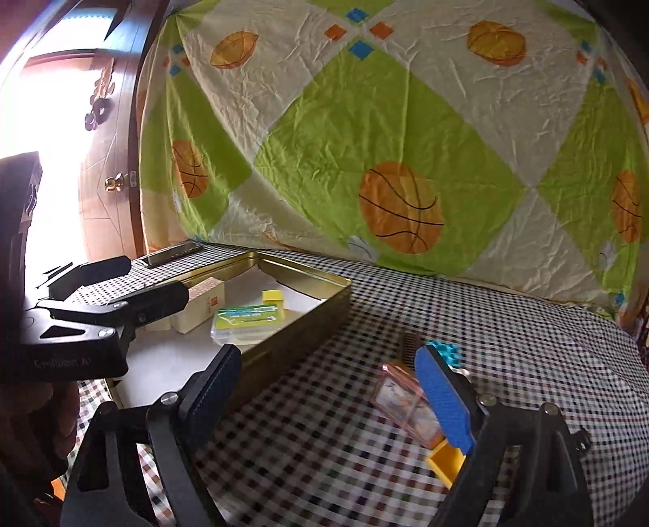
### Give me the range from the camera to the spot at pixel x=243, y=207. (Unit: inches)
20.7

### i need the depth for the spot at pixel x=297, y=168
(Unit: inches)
17.3

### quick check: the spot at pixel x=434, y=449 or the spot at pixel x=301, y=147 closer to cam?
spot at pixel x=434, y=449

